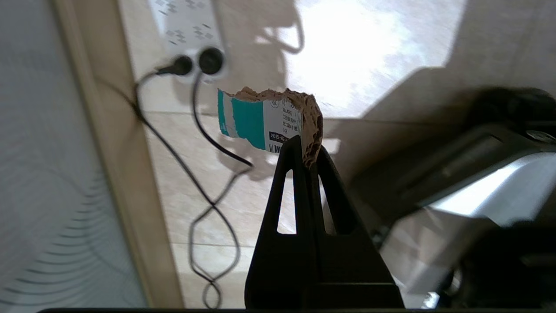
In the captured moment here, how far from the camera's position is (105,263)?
0.472 meters

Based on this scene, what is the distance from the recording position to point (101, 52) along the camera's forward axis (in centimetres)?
42.0

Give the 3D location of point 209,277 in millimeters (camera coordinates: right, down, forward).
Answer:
(-183, 319, 751)

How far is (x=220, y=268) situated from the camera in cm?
73.4

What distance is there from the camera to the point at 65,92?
37.6 cm

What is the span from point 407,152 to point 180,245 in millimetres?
566

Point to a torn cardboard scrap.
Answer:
[268, 123]

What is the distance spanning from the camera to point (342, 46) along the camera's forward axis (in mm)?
470

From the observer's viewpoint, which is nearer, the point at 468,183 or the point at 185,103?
the point at 468,183

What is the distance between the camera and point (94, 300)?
0.447 metres

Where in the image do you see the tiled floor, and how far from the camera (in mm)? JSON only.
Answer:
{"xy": [348, 54], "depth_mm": 475}

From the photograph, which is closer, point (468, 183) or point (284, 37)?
point (468, 183)

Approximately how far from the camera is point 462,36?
0.456 m

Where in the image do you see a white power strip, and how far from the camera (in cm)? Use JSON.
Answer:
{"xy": [188, 23], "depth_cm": 42.9}

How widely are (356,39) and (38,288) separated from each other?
55.8 centimetres

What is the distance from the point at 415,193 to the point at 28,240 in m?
0.457

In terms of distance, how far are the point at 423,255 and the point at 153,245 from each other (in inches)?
21.11

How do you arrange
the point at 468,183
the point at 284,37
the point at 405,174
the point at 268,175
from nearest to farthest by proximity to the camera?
the point at 468,183 < the point at 405,174 < the point at 284,37 < the point at 268,175

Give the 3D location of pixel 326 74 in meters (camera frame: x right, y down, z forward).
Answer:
(0.083, -0.140, 0.492)

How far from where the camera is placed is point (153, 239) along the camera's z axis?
623 millimetres
